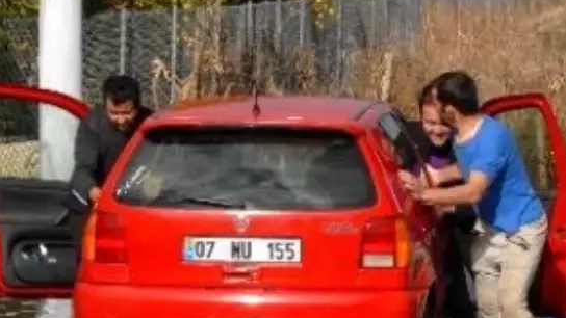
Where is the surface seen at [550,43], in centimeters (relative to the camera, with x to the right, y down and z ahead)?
(337, -146, 3010)

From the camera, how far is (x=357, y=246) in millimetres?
10914

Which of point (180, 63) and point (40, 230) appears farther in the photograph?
point (180, 63)

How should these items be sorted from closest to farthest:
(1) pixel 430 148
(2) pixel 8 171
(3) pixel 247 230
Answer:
(3) pixel 247 230, (1) pixel 430 148, (2) pixel 8 171

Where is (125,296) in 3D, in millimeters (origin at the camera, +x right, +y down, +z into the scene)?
(-733, 642, 11025)

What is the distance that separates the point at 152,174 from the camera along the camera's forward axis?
36.7 ft

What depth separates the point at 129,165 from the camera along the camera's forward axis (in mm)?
11268

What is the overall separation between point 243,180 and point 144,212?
0.49m

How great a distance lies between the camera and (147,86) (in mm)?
24099

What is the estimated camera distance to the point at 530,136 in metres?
26.0

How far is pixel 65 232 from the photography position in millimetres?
12636

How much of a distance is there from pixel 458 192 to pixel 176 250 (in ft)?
4.88

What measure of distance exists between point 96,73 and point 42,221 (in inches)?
382

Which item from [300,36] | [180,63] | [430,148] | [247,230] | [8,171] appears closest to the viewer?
[247,230]

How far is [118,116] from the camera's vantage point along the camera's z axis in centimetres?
1271

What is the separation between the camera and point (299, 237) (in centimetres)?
1090

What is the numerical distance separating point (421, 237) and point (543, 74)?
14.7 m

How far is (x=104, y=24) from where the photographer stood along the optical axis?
73.5 feet

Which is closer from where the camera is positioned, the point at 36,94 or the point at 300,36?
the point at 36,94

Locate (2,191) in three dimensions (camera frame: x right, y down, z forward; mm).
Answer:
(-1510, 176, 12740)

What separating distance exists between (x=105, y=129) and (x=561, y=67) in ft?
45.1

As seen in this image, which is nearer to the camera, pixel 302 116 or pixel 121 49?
pixel 302 116

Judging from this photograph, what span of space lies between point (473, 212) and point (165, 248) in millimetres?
2027
